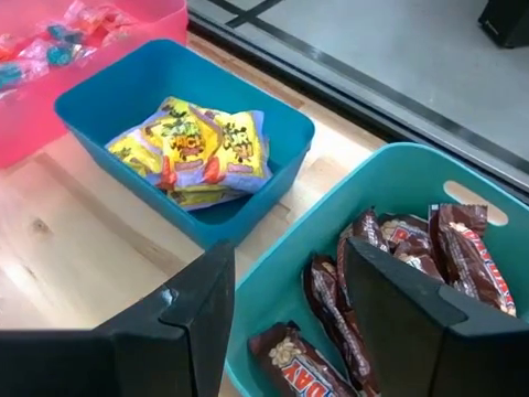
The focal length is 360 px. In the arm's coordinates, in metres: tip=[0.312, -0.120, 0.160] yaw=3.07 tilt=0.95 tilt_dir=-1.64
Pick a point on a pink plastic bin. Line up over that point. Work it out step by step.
Pink plastic bin: at (0, 131)
Spot straight below the gripper: (281, 357)
Offset right in the image ≈ -0.237 m
Offset up in the image ≈ 0.169 m
Image right, in the arm's axes = (cos(yaw), sin(yaw)) = (cos(3.07), sin(3.07)) = (-0.997, 0.072)
Image up, in the arm's axes = (-sin(yaw), cos(yaw)) = (-0.072, -0.997)
Move = offset right · image right + offset up · image up = -0.237 · (-0.997, 0.072) + 0.169 · (-0.072, -0.997) = (0.224, -0.186) m
New position = tip + move = (0.312, -0.120) + (0.224, -0.186) = (0.536, -0.306) m
Distance to move = √(0.224² + (-0.186)²) = 0.291 m
Already lined up (within 0.02 m)? 0.291 ≥ 0.02, so no
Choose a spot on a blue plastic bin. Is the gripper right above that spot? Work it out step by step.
Blue plastic bin: at (108, 104)
Spot straight below the gripper: (281, 357)
Offset right in the image ≈ -0.154 m
Offset up in the image ≈ 0.206 m
Image right, in the arm's axes = (cos(yaw), sin(yaw)) = (cos(3.07), sin(3.07)) = (-0.997, 0.072)
Image up, in the arm's axes = (-sin(yaw), cos(yaw)) = (-0.072, -0.997)
Move = offset right · image right + offset up · image up = -0.154 · (-0.997, 0.072) + 0.206 · (-0.072, -0.997) = (0.139, -0.216) m
New position = tip + move = (0.312, -0.120) + (0.139, -0.216) = (0.451, -0.336) m
Distance to move = √(0.139² + (-0.216)²) = 0.257 m
Lined up (within 0.02 m)? 0.257 ≥ 0.02, so no
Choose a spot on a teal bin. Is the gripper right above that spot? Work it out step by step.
Teal bin: at (395, 183)
Spot straight below the gripper: (281, 357)
Offset right in the image ≈ 0.089 m
Offset up in the image ≈ 0.120 m
Image right, in the arm's axes = (cos(yaw), sin(yaw)) = (cos(3.07), sin(3.07)) = (-0.997, 0.072)
Image up, in the arm's axes = (-sin(yaw), cos(yaw)) = (-0.072, -0.997)
Move = offset right · image right + offset up · image up = 0.089 · (-0.997, 0.072) + 0.120 · (-0.072, -0.997) = (-0.097, -0.113) m
New position = tip + move = (0.312, -0.120) + (-0.097, -0.113) = (0.215, -0.233) m
Distance to move = √((-0.097)² + (-0.113)²) = 0.149 m
Lined up (within 0.02 m)? 0.149 ≥ 0.02, so no
